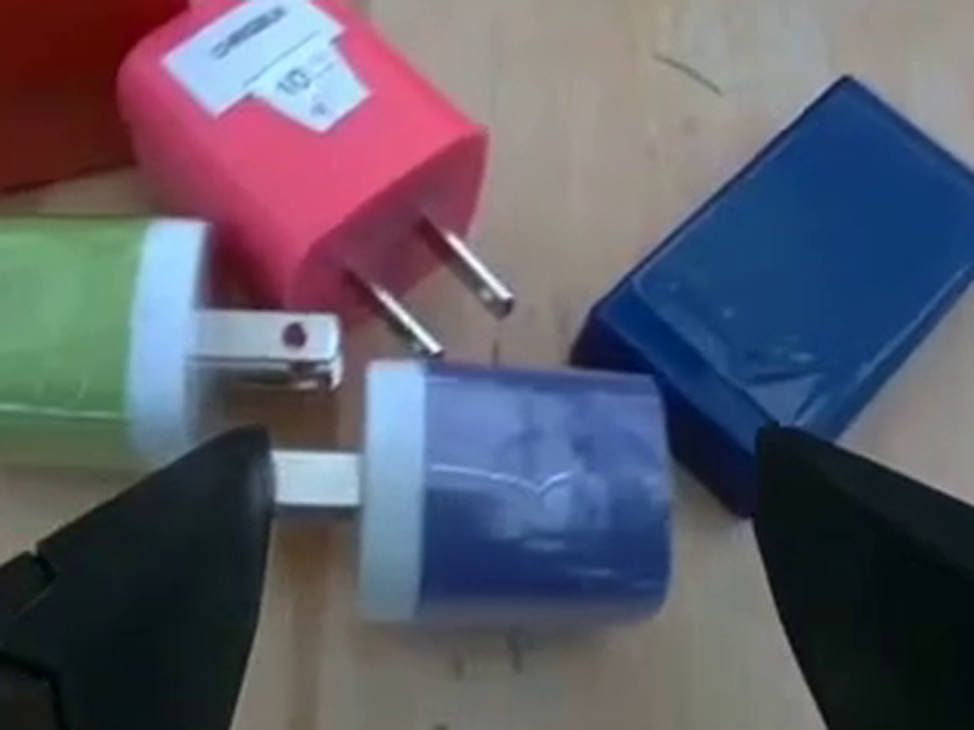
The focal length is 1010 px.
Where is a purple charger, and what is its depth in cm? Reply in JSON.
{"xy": [521, 493], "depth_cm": 10.7}
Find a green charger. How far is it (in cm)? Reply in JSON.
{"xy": [47, 338], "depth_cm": 11.1}
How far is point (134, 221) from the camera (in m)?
0.118
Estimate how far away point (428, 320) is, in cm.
14.8
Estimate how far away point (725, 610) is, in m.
0.132
